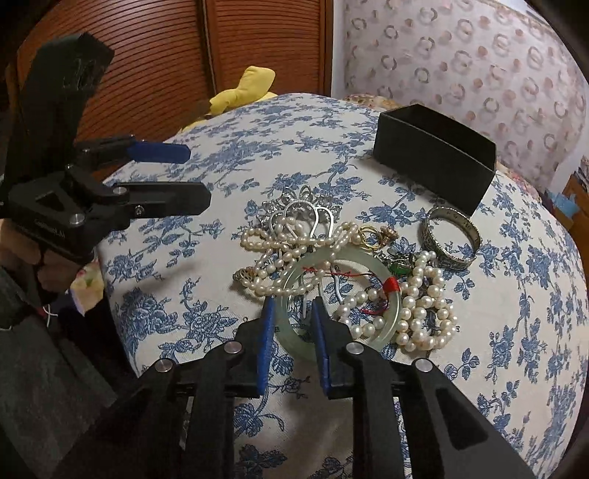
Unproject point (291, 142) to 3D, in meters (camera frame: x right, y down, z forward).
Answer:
(-0.003, -0.131, 0.259)

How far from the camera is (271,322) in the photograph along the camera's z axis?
103 mm

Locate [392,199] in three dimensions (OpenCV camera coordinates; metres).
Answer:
(0.091, -0.045, 0.190)

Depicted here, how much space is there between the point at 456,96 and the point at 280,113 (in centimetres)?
191.4

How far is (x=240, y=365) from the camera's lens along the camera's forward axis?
71mm

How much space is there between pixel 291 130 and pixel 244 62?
76.7 centimetres

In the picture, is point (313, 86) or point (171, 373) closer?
point (171, 373)

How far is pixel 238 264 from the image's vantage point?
15.1cm

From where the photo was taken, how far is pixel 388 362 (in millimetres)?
68

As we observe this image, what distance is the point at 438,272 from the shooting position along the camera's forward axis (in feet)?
0.41

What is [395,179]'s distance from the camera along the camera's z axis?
20.9 centimetres

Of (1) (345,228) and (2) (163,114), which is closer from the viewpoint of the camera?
(1) (345,228)

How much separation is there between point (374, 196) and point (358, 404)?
6.89 inches

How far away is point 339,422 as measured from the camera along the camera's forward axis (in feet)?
0.29

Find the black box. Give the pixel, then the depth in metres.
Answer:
(434, 162), 0.175 metres

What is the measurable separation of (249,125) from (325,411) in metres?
0.35

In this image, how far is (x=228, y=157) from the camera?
242mm

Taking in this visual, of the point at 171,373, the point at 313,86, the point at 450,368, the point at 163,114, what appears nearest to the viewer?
the point at 171,373

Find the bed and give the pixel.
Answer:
[515, 331]
